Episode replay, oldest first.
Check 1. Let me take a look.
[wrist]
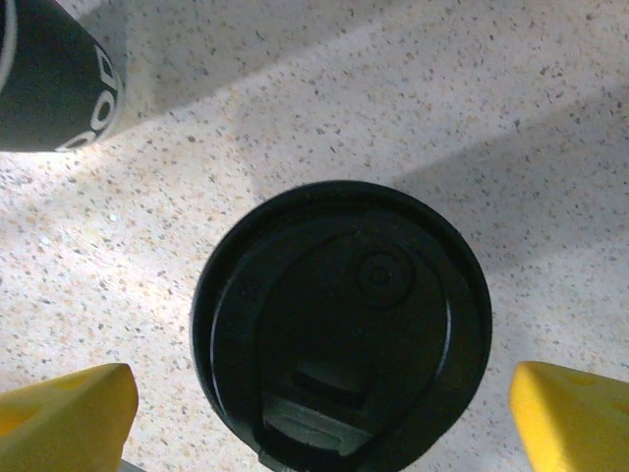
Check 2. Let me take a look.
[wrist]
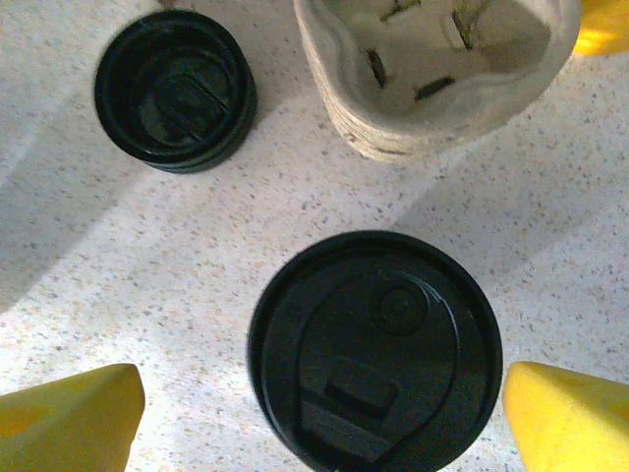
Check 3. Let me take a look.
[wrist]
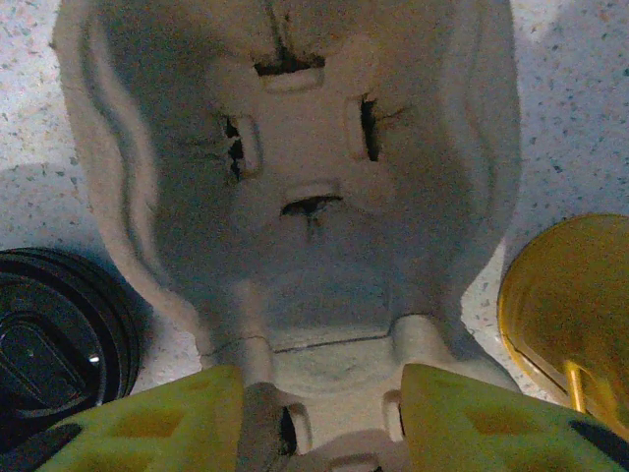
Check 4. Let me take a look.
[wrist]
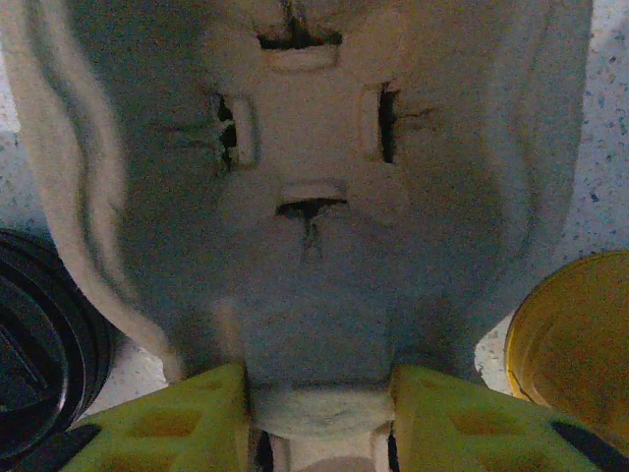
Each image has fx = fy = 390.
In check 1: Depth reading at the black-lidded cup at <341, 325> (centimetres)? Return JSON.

{"result_cm": 11.5}

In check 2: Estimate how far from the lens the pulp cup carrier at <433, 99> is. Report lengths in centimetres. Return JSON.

{"result_cm": 16.6}

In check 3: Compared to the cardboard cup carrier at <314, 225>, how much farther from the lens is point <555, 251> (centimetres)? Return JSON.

{"result_cm": 4.6}

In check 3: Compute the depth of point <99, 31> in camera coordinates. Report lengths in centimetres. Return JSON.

{"result_cm": 9.0}

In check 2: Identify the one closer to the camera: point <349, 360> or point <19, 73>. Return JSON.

{"result": "point <349, 360>"}

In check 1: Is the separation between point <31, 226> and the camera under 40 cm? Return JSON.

{"result": true}

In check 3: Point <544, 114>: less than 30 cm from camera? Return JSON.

{"result": true}

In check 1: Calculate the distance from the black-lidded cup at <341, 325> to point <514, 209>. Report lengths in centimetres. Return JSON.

{"result_cm": 15.5}

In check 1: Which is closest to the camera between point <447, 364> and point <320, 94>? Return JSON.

{"result": "point <447, 364>"}

